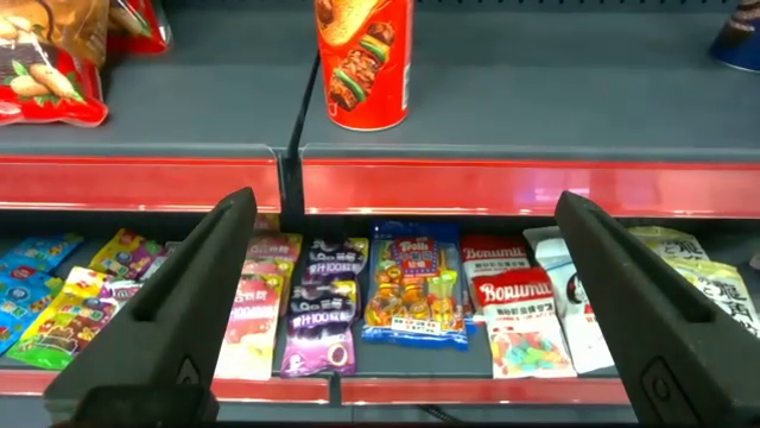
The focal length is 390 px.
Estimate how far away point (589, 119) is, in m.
0.31
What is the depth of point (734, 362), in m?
0.07
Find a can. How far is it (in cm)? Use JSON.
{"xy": [362, 25], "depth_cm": 24.1}
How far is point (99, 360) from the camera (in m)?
0.07
